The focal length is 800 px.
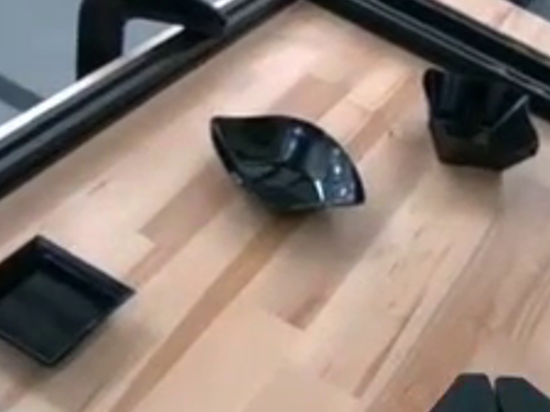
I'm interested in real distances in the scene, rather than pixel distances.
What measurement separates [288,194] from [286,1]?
0.261m

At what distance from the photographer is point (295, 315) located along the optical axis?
1.493 feet

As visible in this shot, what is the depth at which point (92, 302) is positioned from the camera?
42.9 centimetres

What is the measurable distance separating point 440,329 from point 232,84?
25.0 cm

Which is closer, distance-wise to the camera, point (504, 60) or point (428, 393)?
point (428, 393)

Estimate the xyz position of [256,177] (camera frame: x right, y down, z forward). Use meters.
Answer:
(-0.009, -0.017, 0.509)

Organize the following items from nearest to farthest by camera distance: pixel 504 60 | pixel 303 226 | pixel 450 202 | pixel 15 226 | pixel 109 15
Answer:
pixel 15 226, pixel 303 226, pixel 450 202, pixel 109 15, pixel 504 60

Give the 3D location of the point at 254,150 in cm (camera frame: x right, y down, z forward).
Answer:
(-1.1, -3.4, 52.6)

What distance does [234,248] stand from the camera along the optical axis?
485 millimetres

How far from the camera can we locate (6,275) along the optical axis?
1.397ft

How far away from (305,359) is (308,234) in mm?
99

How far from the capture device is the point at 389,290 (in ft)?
1.577

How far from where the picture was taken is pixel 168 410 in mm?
395

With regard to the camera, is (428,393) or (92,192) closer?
(428,393)

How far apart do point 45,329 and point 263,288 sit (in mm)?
118

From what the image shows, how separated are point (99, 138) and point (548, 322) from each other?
0.308 meters

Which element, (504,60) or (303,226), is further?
(504,60)

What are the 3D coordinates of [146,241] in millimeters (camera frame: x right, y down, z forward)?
(-71, 21, 476)

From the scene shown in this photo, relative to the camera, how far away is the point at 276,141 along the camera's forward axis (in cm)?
53.7

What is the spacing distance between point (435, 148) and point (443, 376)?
0.205 m

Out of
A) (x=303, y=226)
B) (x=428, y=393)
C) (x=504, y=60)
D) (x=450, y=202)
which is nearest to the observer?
(x=428, y=393)

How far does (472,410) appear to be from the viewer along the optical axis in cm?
8.8

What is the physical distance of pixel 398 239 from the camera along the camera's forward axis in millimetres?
517
